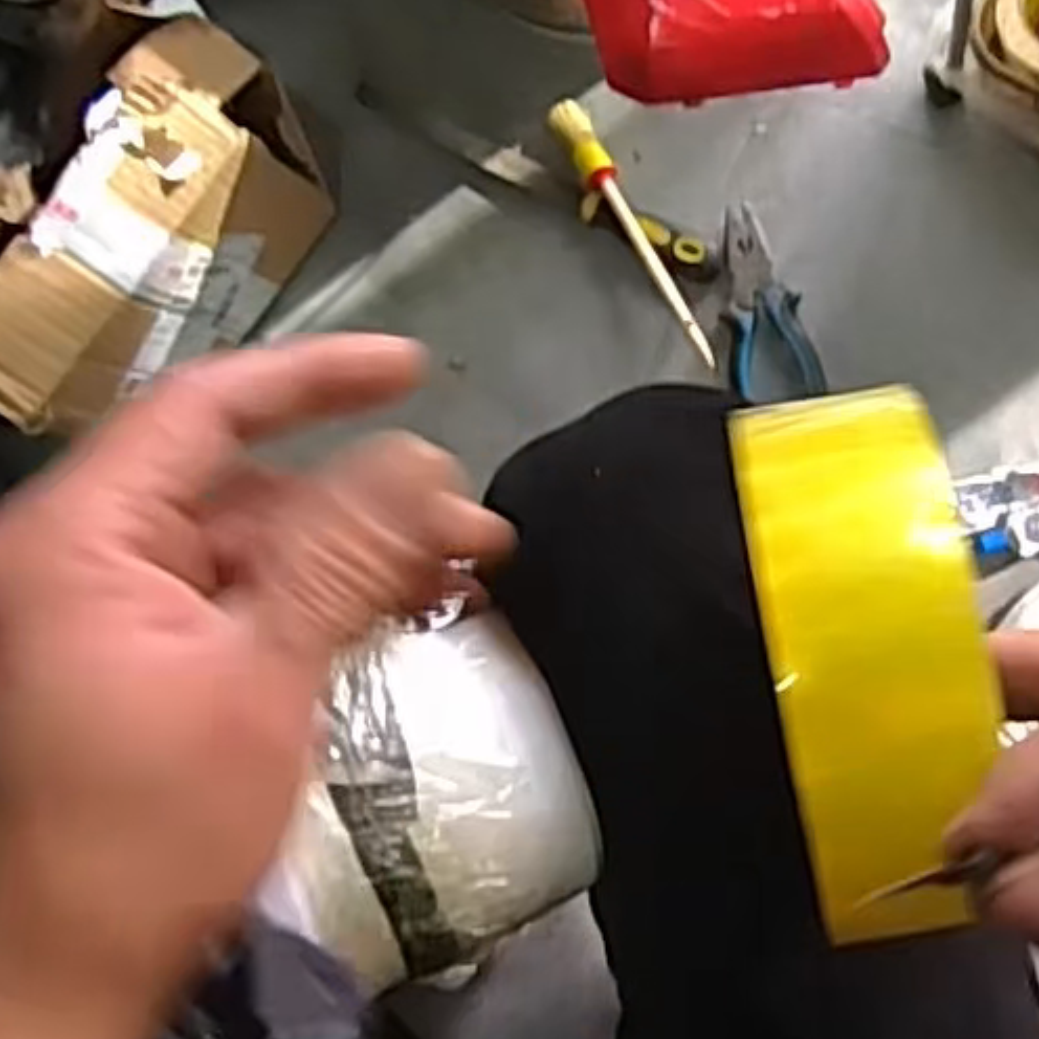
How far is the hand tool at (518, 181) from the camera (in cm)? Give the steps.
Edge pixels: (354, 88), (713, 250)
Physical size across the view ≈ 27.9 cm
Size in pixels = √((713 - 354)² + (250 - 88)²) = 394 px
Focal length ≈ 1330 px
Distance = focal length × physical size / size in pixels = 1330 × 27.9 / 394 = 94.2 cm
